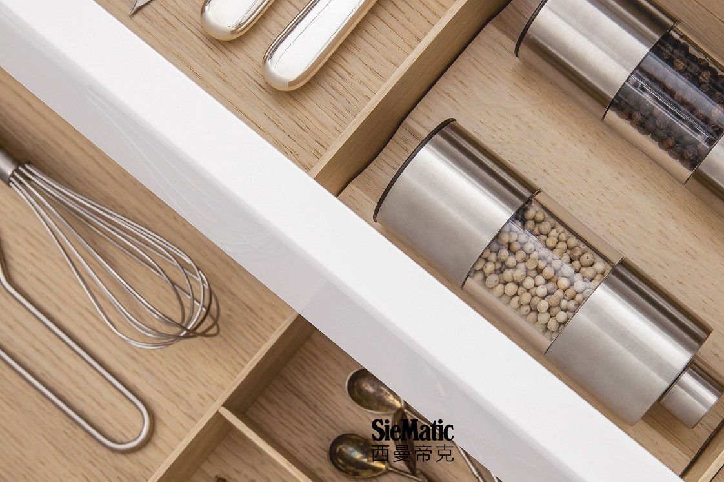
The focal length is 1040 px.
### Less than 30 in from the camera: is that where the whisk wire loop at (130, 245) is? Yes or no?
Yes

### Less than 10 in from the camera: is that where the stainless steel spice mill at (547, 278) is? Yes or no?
No

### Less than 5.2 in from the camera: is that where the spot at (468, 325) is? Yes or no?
No

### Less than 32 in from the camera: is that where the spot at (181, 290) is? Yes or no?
Yes

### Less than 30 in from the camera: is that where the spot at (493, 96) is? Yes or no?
Yes

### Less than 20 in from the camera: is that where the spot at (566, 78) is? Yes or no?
Yes

